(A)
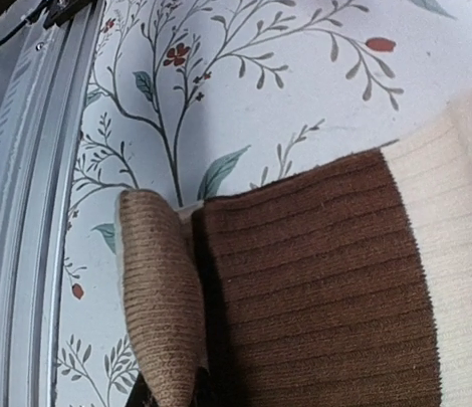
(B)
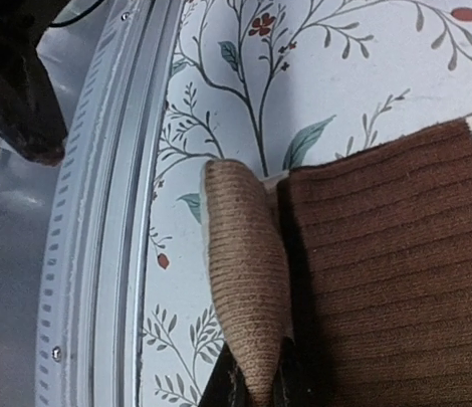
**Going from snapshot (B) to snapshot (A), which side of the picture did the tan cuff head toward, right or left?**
left

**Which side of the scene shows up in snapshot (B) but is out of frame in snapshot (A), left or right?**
left

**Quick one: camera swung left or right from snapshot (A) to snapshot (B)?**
left

